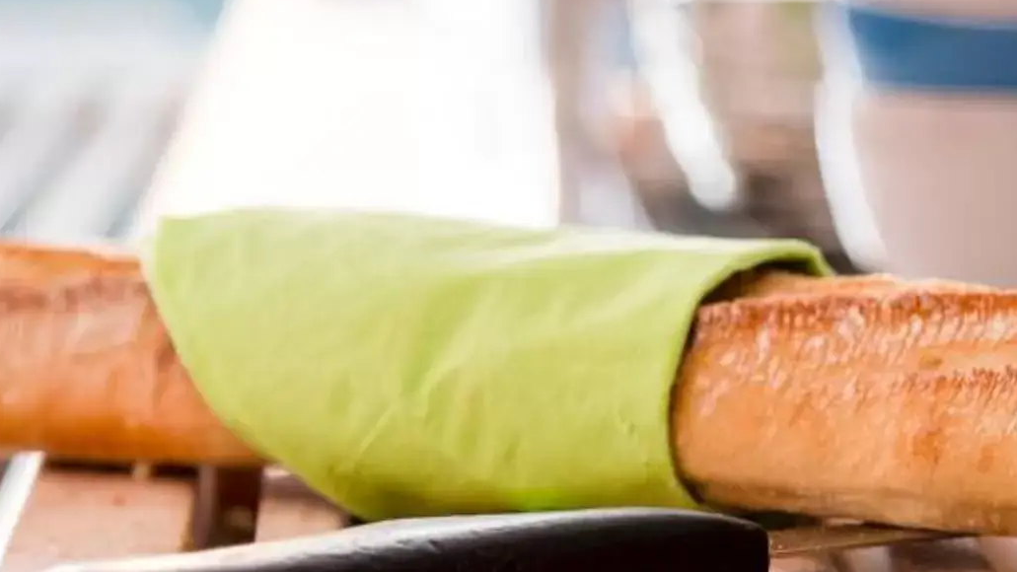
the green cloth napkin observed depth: 43.6 inches
